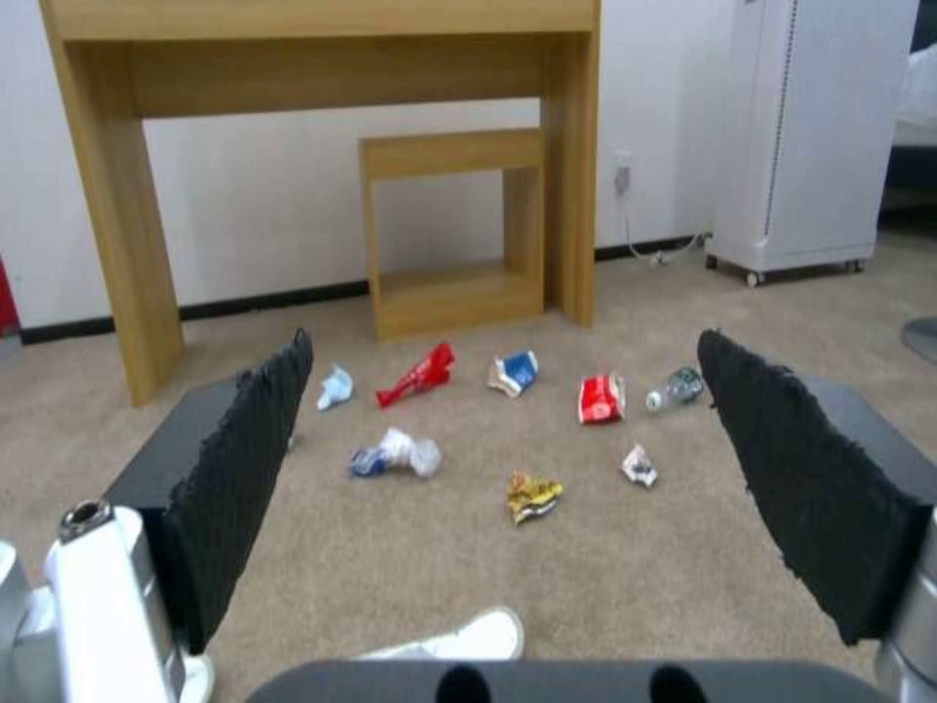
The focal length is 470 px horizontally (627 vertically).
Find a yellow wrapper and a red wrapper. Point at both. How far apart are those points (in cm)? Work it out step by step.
Yellow wrapper: pixel (532, 496), depth ≈ 84.3 cm
Red wrapper: pixel (430, 372), depth ≈ 121.3 cm
Difference across the image ≈ 26.3 cm
Depth difference = 121.3 - 84.3 = 37.0 cm
Straight-line distance = √(difference across the image² + depth difference²) = √(26.3² + 37.0²) = 45.4 cm
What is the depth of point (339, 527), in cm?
82.4
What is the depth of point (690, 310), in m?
1.63
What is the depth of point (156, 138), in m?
1.66
